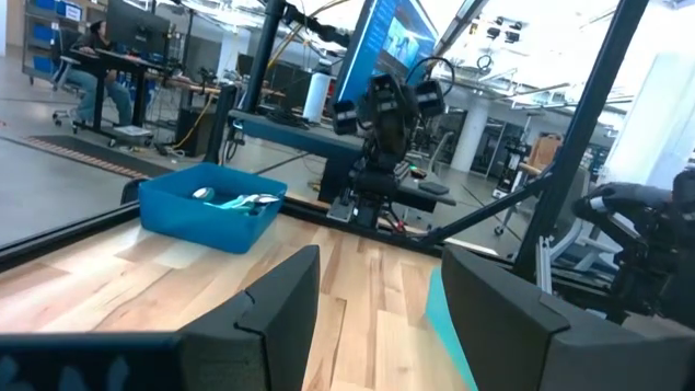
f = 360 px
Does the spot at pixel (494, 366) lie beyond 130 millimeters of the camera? no
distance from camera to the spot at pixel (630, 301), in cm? ~75.2 centimeters
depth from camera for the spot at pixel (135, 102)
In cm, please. ~434.8 centimeters
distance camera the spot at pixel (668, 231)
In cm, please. ~71.3 centimeters
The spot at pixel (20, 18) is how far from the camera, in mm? ~4735 millimeters
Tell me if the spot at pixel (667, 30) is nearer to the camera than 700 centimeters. yes
